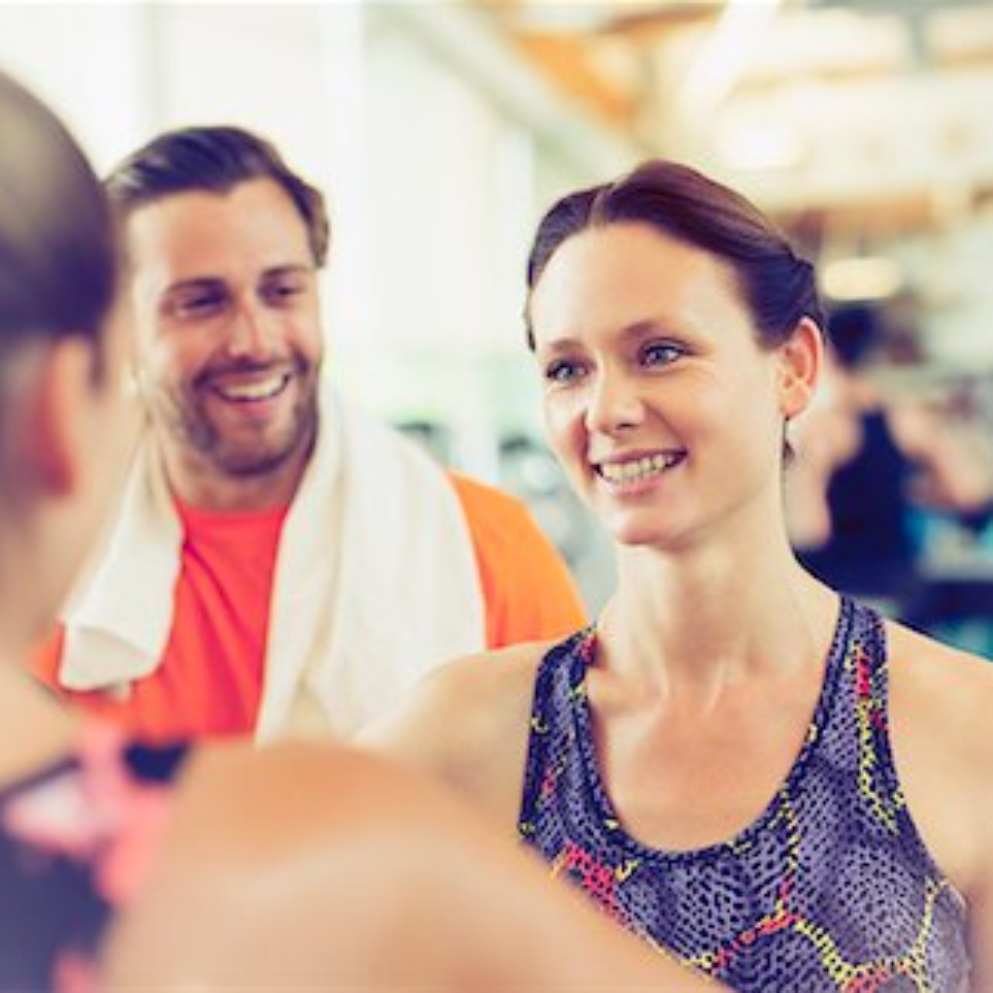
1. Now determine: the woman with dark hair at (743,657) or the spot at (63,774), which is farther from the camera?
The woman with dark hair at (743,657)
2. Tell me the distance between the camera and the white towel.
1.6 meters
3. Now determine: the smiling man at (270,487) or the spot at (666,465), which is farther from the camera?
The smiling man at (270,487)
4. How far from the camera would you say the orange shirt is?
1.6 meters
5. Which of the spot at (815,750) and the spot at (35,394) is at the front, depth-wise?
The spot at (35,394)
